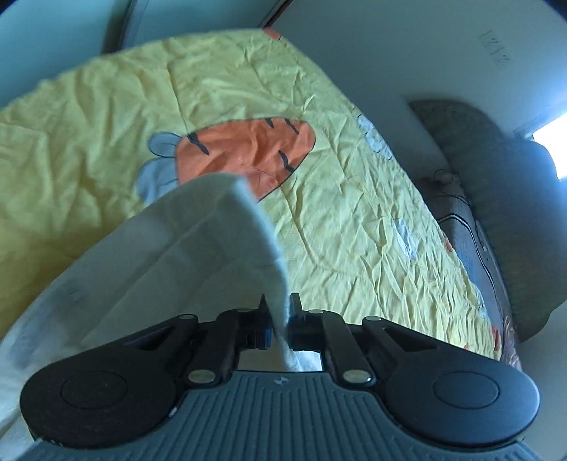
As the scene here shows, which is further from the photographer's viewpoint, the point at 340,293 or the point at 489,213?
the point at 489,213

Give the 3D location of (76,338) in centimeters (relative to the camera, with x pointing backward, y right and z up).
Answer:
(-11.2, -11.9, -5.8)

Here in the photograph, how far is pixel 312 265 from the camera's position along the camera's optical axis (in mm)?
250

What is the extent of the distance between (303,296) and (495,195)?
129.1cm

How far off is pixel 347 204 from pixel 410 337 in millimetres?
254

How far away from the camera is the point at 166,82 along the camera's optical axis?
205 millimetres

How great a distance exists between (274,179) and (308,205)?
0.045m

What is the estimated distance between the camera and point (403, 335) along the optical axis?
0.080 m

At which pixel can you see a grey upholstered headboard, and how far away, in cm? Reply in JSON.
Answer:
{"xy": [496, 184], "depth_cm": 92.8}

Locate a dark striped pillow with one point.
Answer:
(512,201)

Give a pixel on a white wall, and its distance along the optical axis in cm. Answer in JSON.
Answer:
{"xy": [372, 53], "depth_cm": 88.1}

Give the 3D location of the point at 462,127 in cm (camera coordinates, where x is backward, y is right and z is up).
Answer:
(-87.7, 79.7, 48.3)

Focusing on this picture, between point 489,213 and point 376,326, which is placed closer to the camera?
point 376,326

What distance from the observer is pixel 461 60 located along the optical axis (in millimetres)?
698

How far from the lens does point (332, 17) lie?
2.746 ft

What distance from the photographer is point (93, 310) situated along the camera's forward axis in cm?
12.2

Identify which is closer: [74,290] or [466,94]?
[74,290]

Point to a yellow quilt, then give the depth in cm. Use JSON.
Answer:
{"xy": [354, 220], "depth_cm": 31.6}

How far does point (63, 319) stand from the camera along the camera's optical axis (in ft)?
0.358

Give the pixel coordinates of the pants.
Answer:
(198, 241)

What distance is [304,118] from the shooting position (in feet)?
1.046

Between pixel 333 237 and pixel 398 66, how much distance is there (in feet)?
3.401
